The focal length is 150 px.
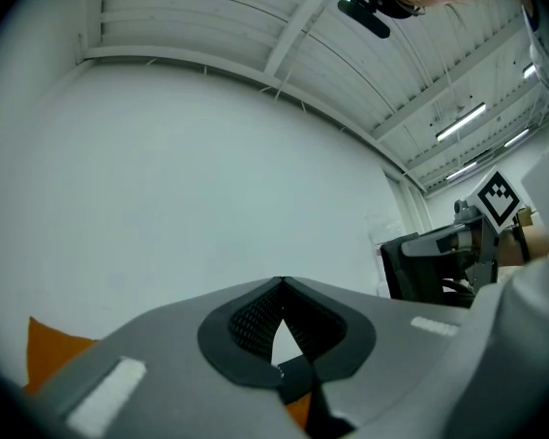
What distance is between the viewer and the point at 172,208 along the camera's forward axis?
1.728 feet

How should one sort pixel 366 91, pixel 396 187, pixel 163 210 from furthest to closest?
pixel 396 187 → pixel 366 91 → pixel 163 210

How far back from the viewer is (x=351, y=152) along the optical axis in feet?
4.98

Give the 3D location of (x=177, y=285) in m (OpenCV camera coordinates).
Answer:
(-0.347, 0.242, 0.452)

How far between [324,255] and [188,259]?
0.68 meters

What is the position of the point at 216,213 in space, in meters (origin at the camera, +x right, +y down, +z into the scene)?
(-0.251, -0.026, 0.608)

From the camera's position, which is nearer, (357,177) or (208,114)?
(208,114)

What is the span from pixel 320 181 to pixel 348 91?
4.263ft

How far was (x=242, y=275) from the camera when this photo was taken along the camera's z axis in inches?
22.52

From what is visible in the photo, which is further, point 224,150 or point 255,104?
point 255,104

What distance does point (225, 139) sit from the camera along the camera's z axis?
754mm

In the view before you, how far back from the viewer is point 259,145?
0.86 metres

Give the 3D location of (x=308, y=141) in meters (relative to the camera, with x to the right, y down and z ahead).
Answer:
(0.290, -0.671, 1.140)

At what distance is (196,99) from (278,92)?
0.78 metres

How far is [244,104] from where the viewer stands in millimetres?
945

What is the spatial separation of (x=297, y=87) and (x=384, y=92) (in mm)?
1120

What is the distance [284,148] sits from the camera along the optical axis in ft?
3.14

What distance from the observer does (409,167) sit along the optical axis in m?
2.47

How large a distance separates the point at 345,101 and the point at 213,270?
2.10m

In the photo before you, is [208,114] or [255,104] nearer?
[208,114]

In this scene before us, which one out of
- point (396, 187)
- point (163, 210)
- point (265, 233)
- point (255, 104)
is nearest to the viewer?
point (163, 210)

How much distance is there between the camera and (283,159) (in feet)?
2.99

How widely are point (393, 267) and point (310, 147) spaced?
116.6 centimetres
